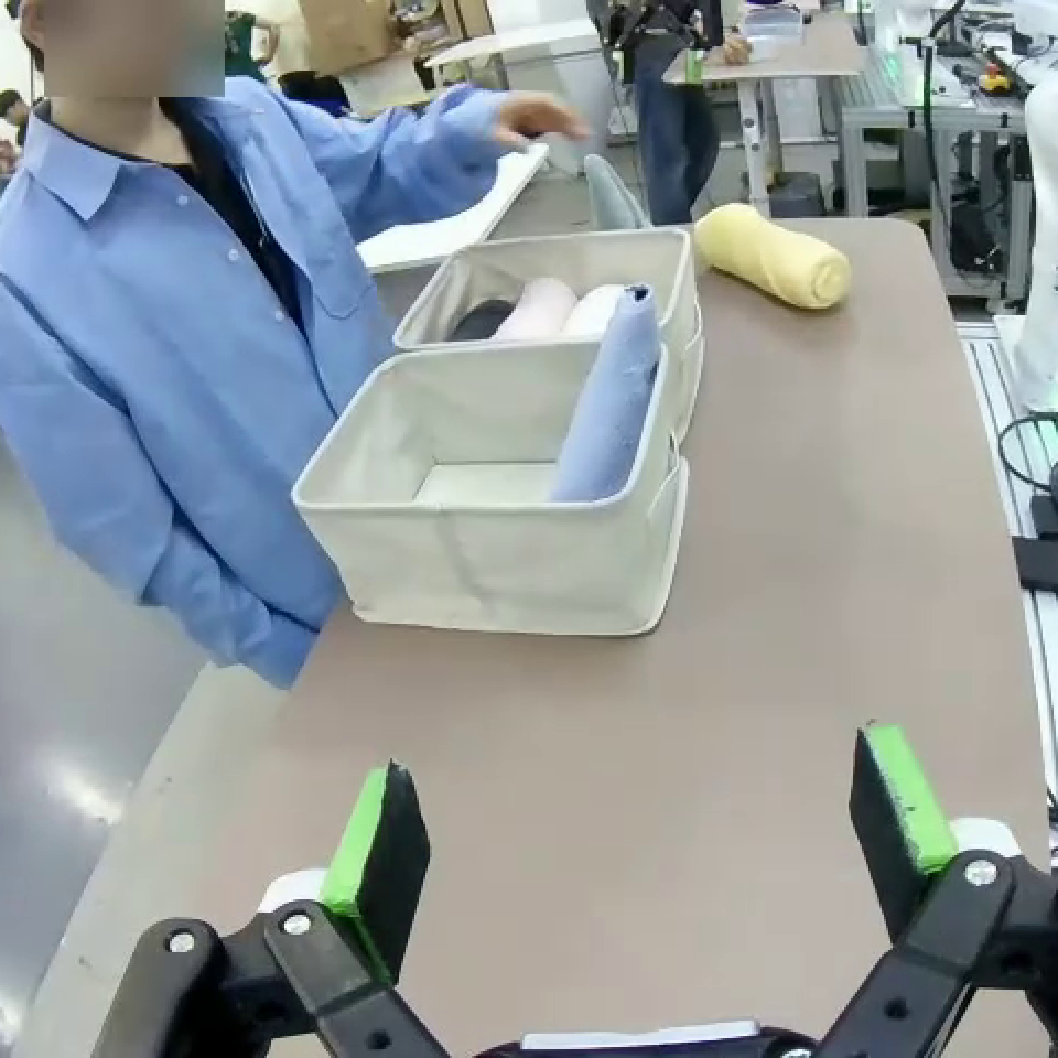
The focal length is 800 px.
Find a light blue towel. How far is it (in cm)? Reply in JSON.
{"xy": [609, 417], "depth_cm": 62.9}
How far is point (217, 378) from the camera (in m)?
0.627
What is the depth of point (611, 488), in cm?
63.4
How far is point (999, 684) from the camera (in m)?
0.516
